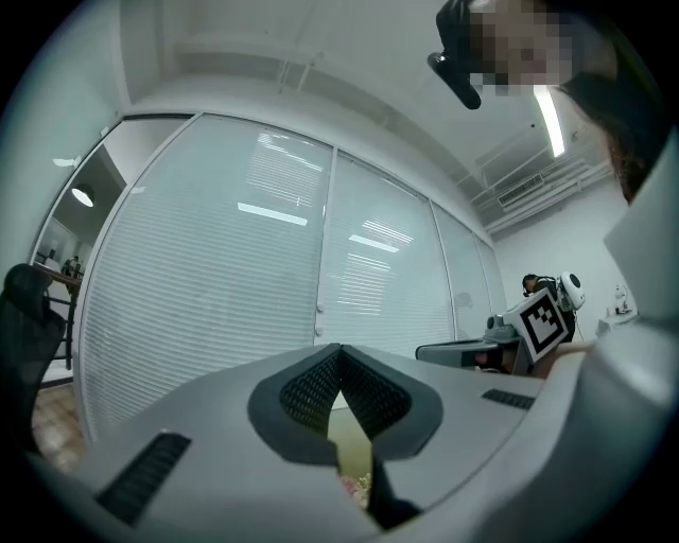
The depth of pixel (425, 157) is 205.9 centimetres.
Out of pixel (310, 269) and pixel (464, 277), the one further from the camera is pixel (464, 277).
The range from the camera to pixel (288, 191) is 79.6 centimetres.
Pixel (425, 248) sits 119.1 centimetres from the camera.
The distance from the camera to pixel (440, 212) comes out to 156.0 centimetres.
As the crow flies, pixel (464, 277) to pixel (288, 191) is 169.6 centimetres.
